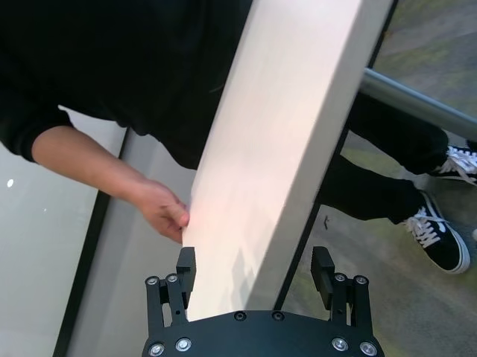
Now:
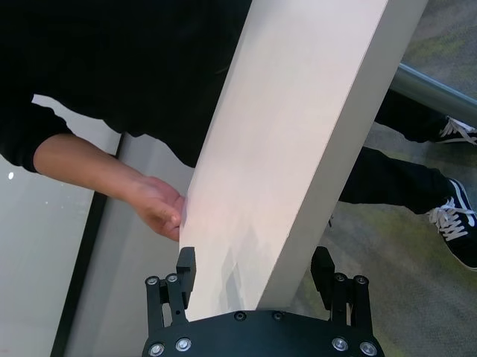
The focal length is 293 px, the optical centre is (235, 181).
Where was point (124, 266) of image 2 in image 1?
[125, 270]
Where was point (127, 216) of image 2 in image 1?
[128, 221]
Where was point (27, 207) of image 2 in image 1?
[30, 212]
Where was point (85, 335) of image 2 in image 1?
[86, 339]
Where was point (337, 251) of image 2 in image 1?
[333, 253]
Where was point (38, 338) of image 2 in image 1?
[40, 341]
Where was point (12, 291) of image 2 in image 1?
[15, 295]
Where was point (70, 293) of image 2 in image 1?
[72, 296]
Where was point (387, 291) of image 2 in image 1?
[381, 290]
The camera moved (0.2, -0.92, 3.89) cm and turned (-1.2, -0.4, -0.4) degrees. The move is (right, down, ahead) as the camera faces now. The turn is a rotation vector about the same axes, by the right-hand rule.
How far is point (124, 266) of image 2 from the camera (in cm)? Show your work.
In image 1: (125, 270)
Lens distortion: small
Corrected for the turn = (125, 270) rotated by (1.2, 0.4, 0.4) degrees = (127, 262)
Disparity in y = 262 - 266 = -4 px, too small to triangulate
Depth by eye ≈ 133.4 cm
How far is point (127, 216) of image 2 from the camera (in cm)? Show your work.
In image 1: (128, 221)
Lens distortion: small
Corrected for the turn = (128, 221) rotated by (1.2, 0.4, 0.4) degrees = (130, 214)
Disparity in x = 130 - 127 = 3 px, too small to triangulate
Depth by eye ≈ 128.3 cm
